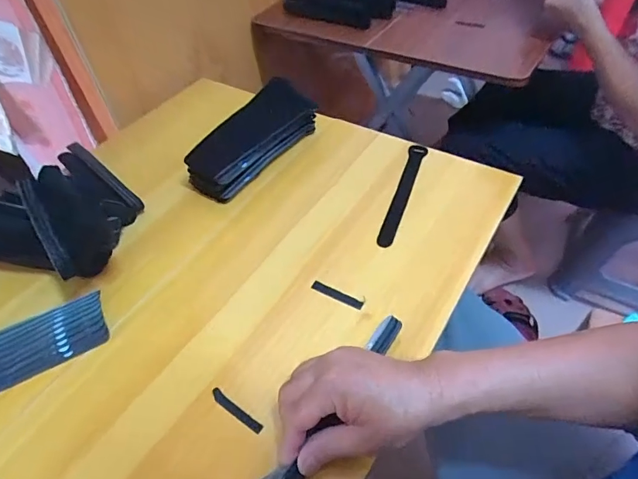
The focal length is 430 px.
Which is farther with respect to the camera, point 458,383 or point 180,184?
point 180,184

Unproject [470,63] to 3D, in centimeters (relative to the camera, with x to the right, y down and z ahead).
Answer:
(31.8, -36.9, 89.6)

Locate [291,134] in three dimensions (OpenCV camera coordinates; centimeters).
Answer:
(-3.9, -14.7, 60.0)

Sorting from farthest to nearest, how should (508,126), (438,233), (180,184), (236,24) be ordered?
(236,24) → (508,126) → (180,184) → (438,233)

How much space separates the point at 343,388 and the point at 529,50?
0.682m

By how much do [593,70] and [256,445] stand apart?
80.6 cm

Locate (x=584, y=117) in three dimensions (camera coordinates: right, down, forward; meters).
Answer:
(0.484, -0.222, 0.780)

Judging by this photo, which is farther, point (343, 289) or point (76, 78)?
point (76, 78)

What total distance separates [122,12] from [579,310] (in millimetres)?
1243

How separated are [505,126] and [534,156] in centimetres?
7.9

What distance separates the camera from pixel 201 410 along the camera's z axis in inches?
15.45

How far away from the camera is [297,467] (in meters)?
0.335

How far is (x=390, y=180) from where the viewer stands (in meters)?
0.588

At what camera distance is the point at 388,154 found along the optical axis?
2.032 feet

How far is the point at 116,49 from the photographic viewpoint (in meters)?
1.052

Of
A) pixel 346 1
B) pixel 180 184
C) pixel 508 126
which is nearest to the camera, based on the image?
pixel 180 184

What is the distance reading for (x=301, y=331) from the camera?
0.440 metres

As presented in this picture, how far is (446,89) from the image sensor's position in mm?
1509

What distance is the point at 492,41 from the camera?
855mm

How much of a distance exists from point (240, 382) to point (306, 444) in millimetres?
101

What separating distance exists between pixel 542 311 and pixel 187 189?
0.859 metres

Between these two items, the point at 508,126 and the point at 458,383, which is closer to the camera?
the point at 458,383

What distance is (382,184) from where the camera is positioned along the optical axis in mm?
579
